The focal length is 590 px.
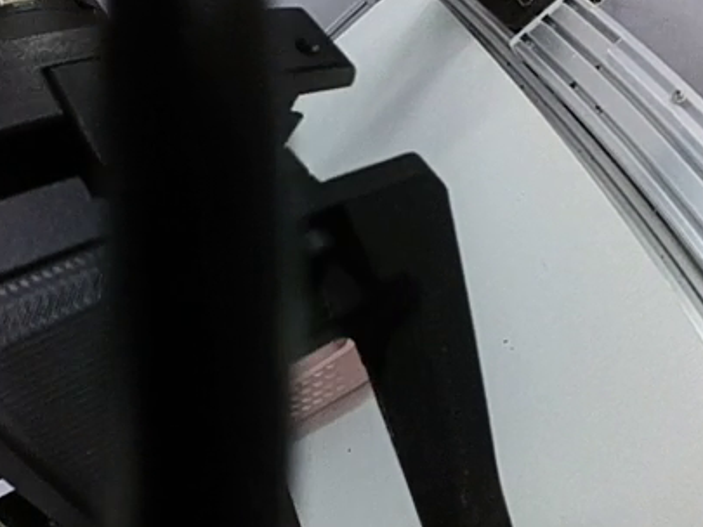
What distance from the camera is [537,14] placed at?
540 millimetres

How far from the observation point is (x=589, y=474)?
15.61 inches

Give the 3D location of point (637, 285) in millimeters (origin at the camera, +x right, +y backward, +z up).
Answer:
(221, -421, -15)

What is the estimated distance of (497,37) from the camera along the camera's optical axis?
0.574 metres

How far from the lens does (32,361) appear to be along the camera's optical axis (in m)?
0.045

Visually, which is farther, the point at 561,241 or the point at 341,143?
the point at 341,143

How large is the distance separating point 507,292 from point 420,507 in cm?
43.0

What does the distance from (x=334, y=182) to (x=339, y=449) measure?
504mm

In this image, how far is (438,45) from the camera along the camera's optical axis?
0.626 meters

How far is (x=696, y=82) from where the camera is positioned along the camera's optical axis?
422 millimetres

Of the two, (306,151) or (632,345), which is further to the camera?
(306,151)

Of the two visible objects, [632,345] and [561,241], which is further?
[561,241]

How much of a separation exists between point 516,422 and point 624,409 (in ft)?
0.290

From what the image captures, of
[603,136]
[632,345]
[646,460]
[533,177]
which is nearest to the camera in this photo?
[646,460]

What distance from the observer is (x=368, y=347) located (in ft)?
0.265

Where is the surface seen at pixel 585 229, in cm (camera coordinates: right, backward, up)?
(19.3, -46.2, 2.9)

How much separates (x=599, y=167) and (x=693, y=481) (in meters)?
0.265

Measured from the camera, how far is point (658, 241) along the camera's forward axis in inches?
16.50

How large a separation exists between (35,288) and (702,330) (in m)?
0.439

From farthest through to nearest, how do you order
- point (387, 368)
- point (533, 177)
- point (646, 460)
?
point (533, 177)
point (646, 460)
point (387, 368)

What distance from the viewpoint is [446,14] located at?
0.634m

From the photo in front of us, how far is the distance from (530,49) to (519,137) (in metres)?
0.096

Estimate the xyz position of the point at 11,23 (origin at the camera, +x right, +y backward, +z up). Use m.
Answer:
(-0.058, -0.085, 0.042)
